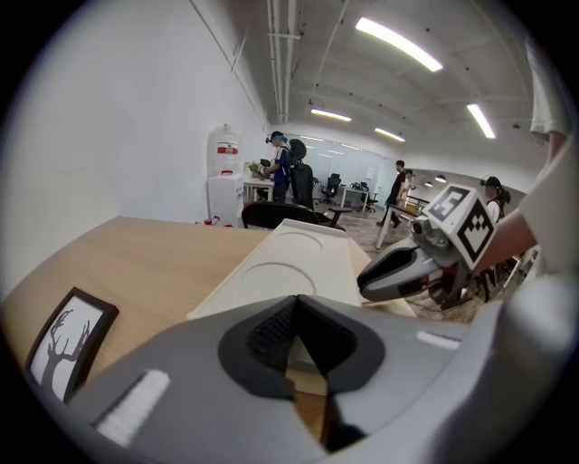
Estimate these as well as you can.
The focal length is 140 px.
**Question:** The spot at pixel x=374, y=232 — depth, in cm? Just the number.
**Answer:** 274.1

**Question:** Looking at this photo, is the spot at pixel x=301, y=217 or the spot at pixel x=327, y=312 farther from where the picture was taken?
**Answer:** spot at pixel x=301, y=217

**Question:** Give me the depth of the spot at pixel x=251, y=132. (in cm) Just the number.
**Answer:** 222.5

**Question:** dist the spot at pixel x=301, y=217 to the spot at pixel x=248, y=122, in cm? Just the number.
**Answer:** 230.9

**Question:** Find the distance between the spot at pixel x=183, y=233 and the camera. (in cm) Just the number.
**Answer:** 32.7

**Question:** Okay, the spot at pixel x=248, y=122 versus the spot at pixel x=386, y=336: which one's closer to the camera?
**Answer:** spot at pixel x=386, y=336

